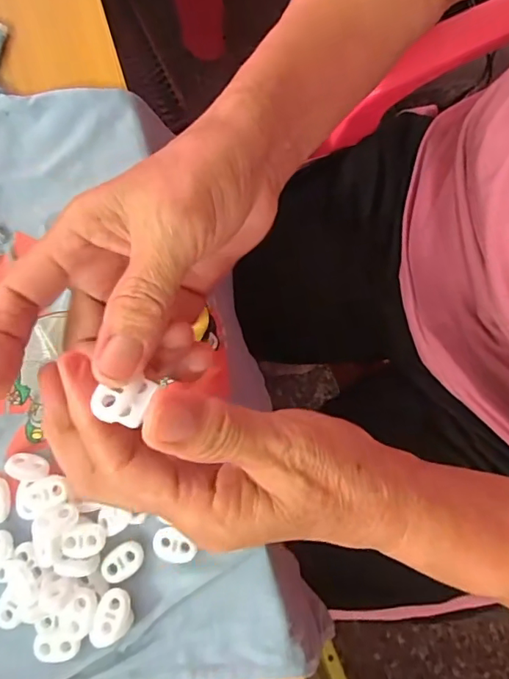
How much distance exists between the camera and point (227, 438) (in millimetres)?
181

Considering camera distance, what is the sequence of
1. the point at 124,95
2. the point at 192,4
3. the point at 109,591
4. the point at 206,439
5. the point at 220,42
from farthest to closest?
1. the point at 220,42
2. the point at 192,4
3. the point at 124,95
4. the point at 109,591
5. the point at 206,439

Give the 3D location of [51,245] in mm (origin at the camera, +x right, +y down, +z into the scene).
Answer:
(-83, -39, 197)

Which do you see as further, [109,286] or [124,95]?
[124,95]

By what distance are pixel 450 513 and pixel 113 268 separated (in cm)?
17.7

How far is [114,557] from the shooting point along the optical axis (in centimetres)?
26.9

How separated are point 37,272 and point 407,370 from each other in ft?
1.006

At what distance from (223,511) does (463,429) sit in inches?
10.30

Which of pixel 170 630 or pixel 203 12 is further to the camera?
pixel 203 12

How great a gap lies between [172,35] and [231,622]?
3.615 ft

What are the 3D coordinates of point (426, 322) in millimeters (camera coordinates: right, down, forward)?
(129, -14, 384)

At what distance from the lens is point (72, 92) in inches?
11.90

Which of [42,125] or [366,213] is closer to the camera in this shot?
[42,125]

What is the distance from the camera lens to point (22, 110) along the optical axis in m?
0.303

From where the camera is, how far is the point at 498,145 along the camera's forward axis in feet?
0.998

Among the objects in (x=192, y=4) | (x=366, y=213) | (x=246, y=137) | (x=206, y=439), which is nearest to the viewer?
(x=206, y=439)

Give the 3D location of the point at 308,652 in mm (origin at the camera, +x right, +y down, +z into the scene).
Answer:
(27, 155, 274)

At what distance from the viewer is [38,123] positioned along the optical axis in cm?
30.4

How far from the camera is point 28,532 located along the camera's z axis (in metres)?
0.275

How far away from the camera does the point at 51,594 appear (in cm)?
25.8

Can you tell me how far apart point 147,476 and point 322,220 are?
0.973 feet

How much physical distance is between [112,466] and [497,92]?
326 millimetres

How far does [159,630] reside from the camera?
0.879 feet
